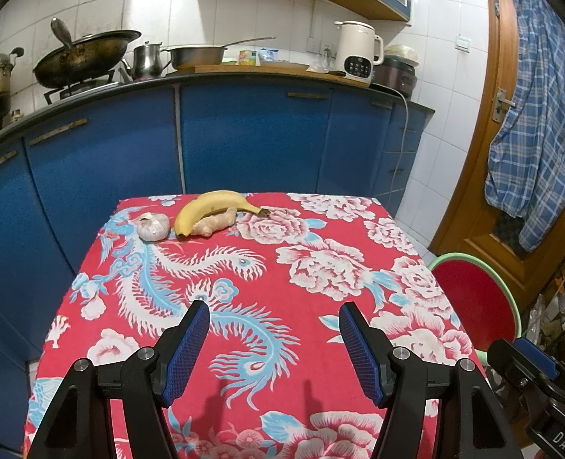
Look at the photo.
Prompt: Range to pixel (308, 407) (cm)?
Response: 17.5 cm.

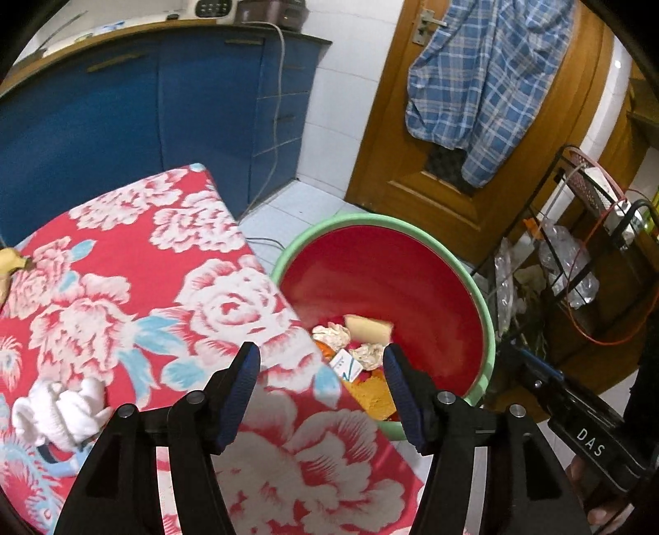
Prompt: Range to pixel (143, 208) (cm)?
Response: 23.2 cm.

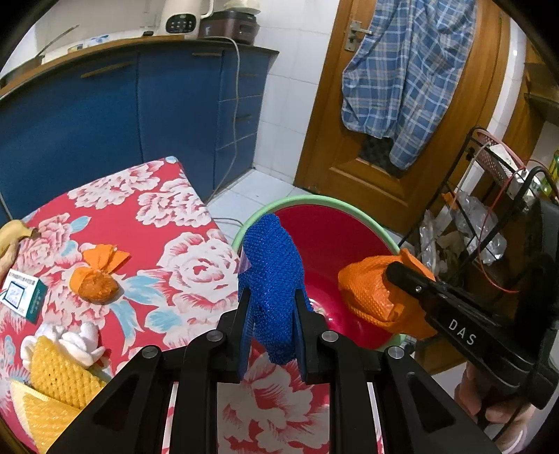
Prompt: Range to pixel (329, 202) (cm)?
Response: 32.1 cm.

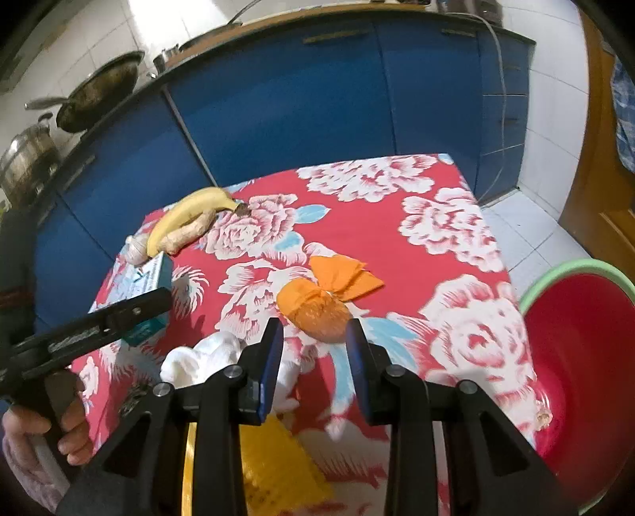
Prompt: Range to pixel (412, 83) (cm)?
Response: 45.6 cm.

